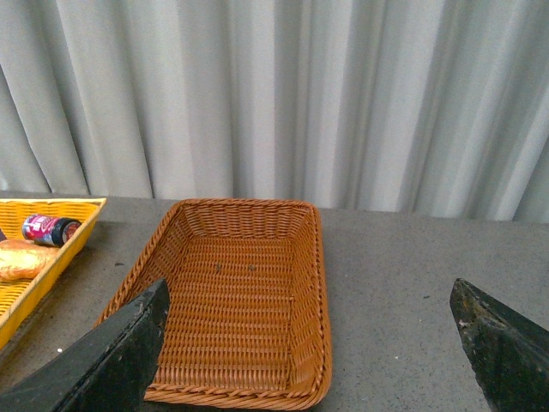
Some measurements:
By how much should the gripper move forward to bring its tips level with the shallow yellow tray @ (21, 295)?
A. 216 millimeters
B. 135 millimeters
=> A
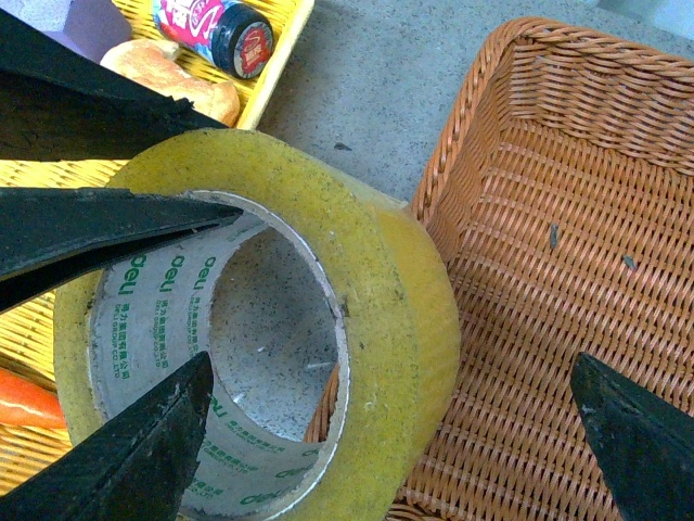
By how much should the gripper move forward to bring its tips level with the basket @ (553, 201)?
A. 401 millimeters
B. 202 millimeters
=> B
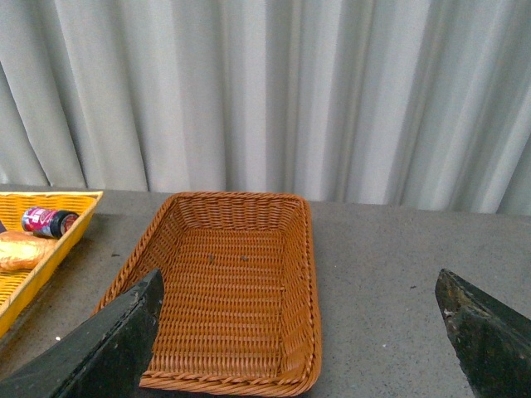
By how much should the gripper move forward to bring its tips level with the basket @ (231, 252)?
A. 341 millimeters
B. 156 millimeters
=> A
